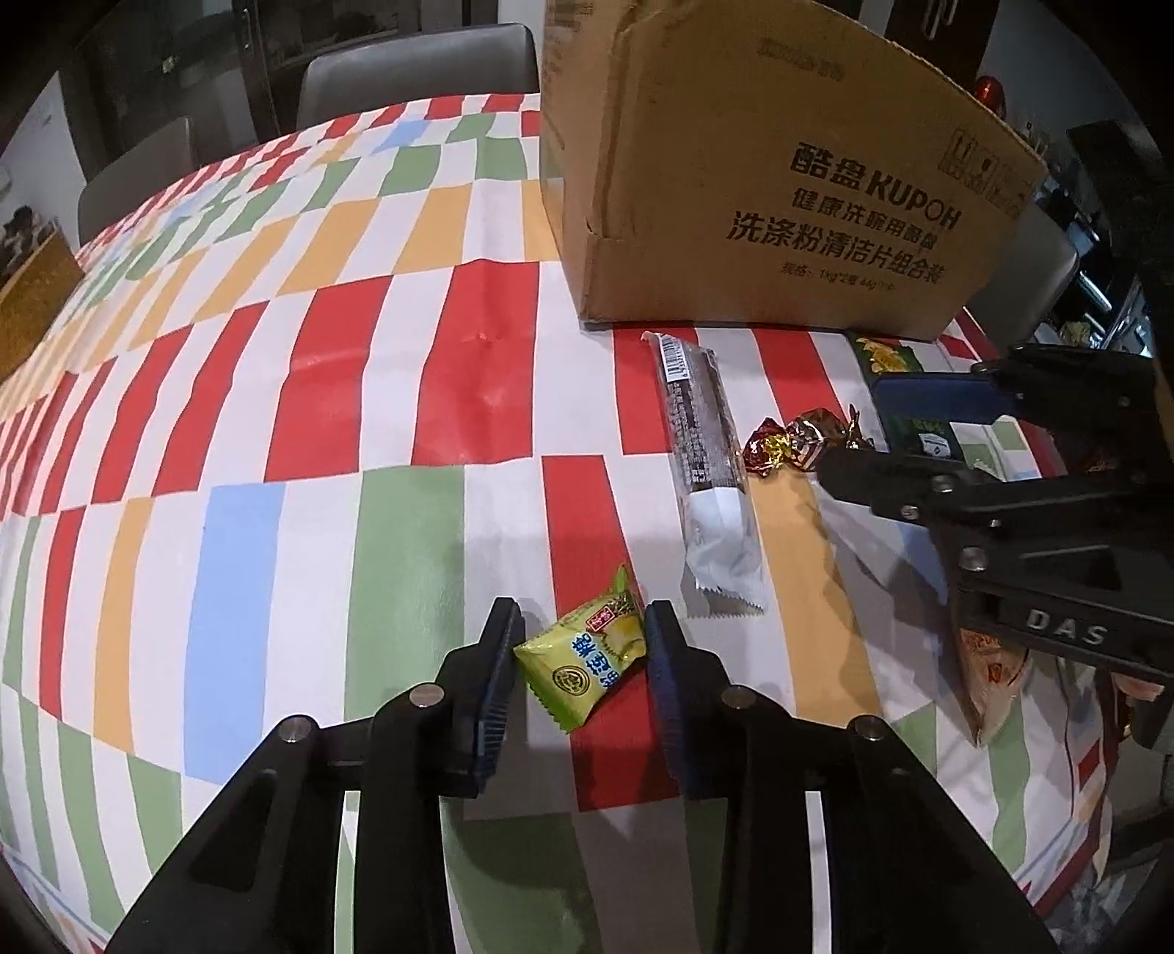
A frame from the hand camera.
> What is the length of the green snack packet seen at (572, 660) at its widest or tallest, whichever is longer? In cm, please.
3.4 centimetres
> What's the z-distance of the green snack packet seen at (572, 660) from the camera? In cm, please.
10.6 centimetres
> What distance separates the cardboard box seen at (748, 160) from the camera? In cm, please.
10.9 centimetres
